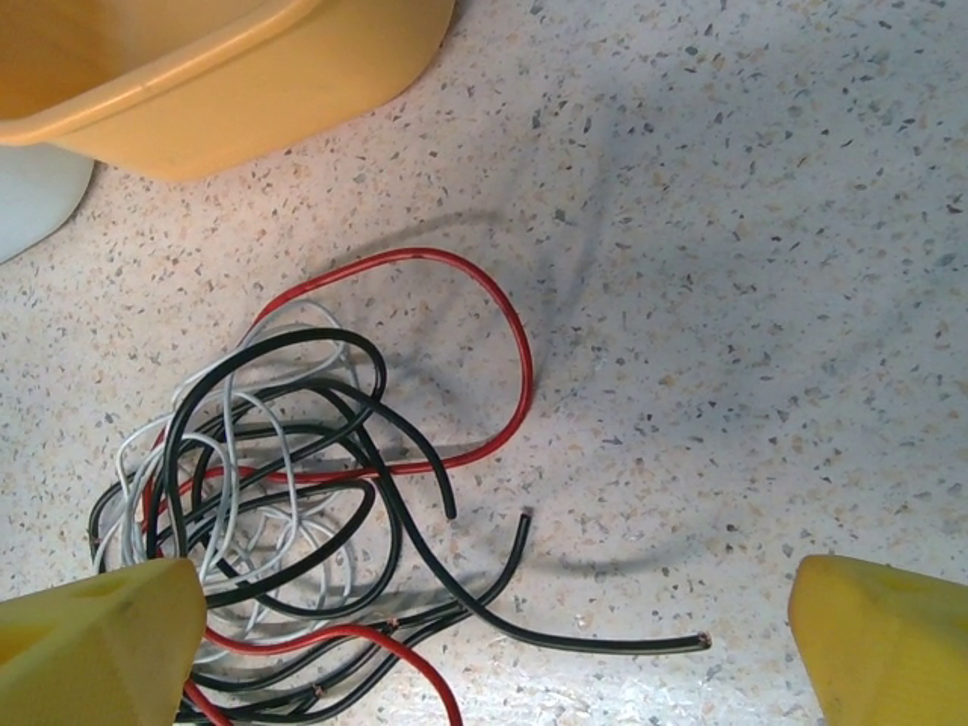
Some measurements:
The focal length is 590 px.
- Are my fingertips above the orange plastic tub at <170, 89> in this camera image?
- No.
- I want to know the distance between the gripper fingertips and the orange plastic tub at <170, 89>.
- The orange plastic tub at <170, 89> is located 145 millimeters from the end effector's fingertips.
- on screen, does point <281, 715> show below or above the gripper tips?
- Point <281, 715> appears below the gripper tips in the image.
